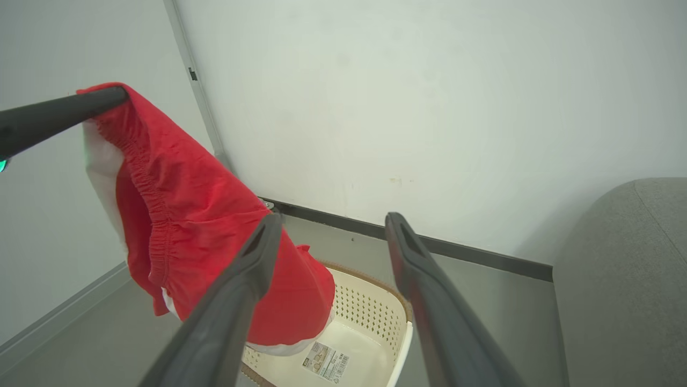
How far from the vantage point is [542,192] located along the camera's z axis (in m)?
0.53

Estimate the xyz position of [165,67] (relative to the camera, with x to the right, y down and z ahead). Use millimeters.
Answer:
(-507, -417, 721)

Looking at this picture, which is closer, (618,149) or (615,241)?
(615,241)

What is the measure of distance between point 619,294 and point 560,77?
1.134 feet

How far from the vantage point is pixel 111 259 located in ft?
2.29

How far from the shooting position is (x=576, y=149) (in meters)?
0.46

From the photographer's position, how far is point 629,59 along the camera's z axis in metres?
0.36

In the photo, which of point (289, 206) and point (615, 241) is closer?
point (615, 241)

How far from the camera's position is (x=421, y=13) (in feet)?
1.52

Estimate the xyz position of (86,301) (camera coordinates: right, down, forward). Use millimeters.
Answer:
(-684, 229, 663)

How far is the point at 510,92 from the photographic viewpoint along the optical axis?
1.525ft

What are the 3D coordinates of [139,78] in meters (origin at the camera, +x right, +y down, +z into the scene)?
(-0.545, -0.362, 0.674)

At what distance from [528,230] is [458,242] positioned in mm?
160

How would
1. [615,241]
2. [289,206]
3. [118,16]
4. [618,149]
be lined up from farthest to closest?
[289,206] → [118,16] → [618,149] → [615,241]

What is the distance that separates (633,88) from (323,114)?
0.59 m

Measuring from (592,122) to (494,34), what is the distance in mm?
226

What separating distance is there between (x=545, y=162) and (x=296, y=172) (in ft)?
2.09

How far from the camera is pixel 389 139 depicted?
626 millimetres

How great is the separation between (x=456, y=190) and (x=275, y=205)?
2.021ft

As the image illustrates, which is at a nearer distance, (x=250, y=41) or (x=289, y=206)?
(x=250, y=41)

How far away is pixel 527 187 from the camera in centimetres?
53.7

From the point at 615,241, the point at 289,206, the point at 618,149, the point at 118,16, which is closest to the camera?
the point at 615,241

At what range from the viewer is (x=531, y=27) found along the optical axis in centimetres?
40.2
